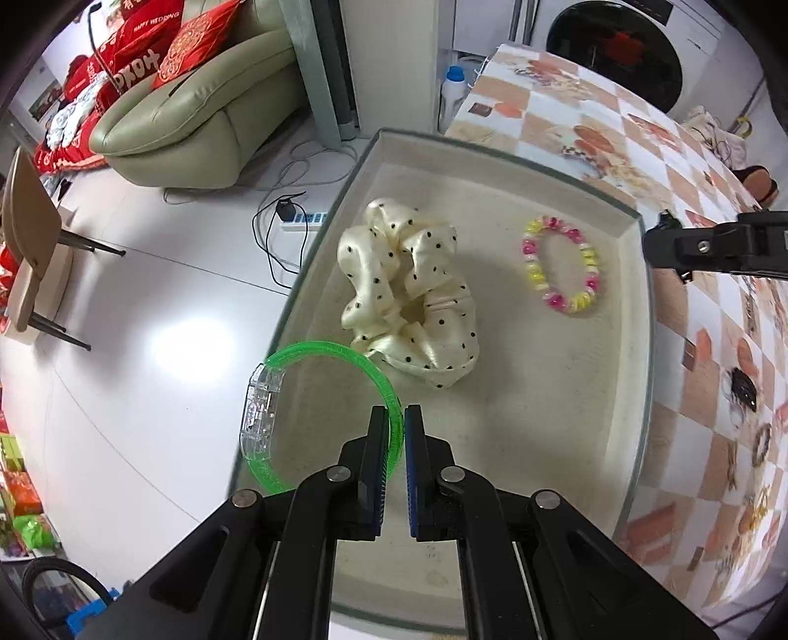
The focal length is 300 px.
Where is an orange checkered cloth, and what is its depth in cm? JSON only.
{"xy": [592, 123], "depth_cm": 23.8}
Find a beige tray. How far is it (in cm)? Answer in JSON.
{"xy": [635, 345], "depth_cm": 15.5}
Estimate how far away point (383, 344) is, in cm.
14.0
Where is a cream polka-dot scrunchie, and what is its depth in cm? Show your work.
Location: (409, 296)
Opposite edges: (399, 202), (412, 374)
Size in pixels = √((412 − 399)² + (374 − 202)²) = 172 px
True size ≈ 8.6 cm
Distance = focal length × true size / size in pixels = 300 × 8.6 / 172 = 15.0 cm
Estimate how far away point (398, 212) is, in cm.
14.2
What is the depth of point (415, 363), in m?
0.140
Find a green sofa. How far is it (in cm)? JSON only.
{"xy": [197, 113], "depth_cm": 44.5}
